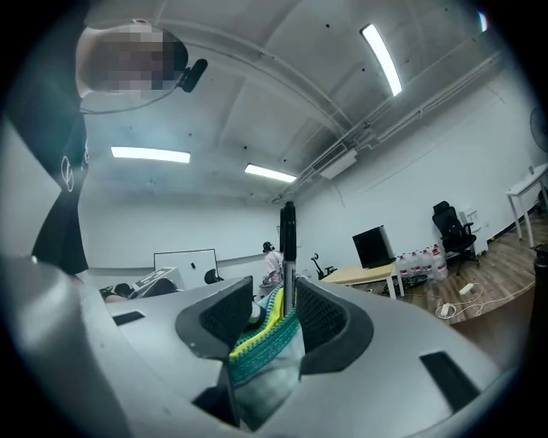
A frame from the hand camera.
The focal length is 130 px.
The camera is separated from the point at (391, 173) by 2.12 meters.
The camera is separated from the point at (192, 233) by 2.60 meters.
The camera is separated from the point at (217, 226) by 2.99 meters.
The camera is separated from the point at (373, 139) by 2.03 meters.
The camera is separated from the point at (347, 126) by 2.39 meters.
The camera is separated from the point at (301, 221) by 4.26 meters.
